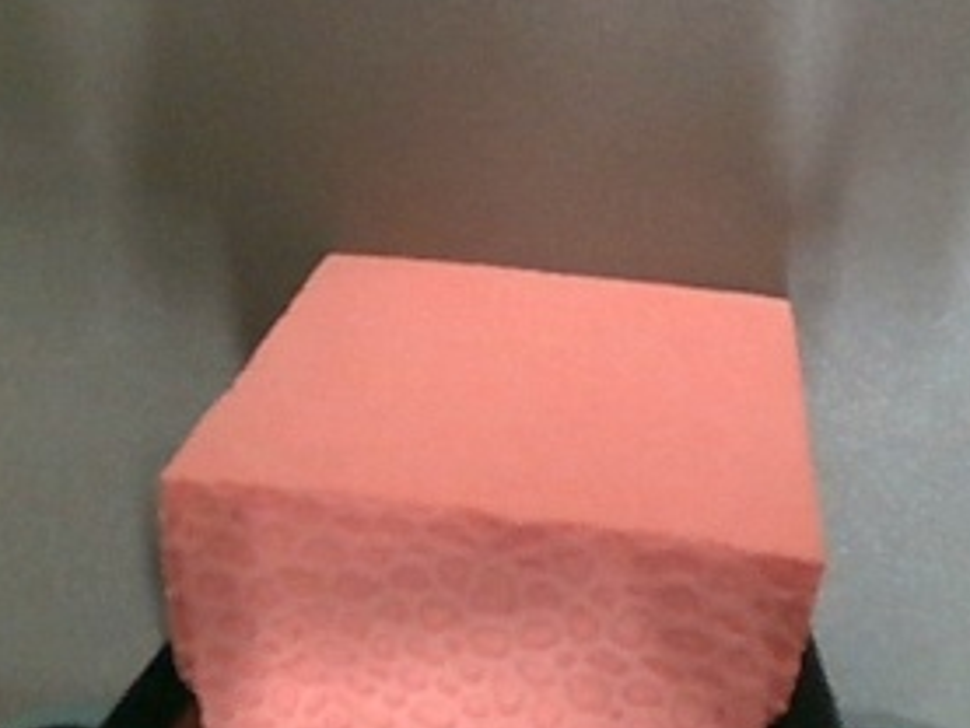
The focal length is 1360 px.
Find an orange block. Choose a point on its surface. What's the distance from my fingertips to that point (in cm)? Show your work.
Where the fingertips would meet: at (503, 685), depth ≈ 16.4 cm
Orange block: at (495, 551), depth ≈ 11.6 cm
Forward = object depth − fingertip depth = 11.6 − 16.4 = -4.8 cm
Right of the fingertips ≈ 0.2 cm
Down from the fingertips ≈ -3.0 cm
Total distance = √(forward² + right² + down²) = √((-4.8)² + 0.2² + (-3.0)²) = 5.7 cm
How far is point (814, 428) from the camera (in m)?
0.18
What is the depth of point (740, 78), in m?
0.16
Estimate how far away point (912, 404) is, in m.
0.18
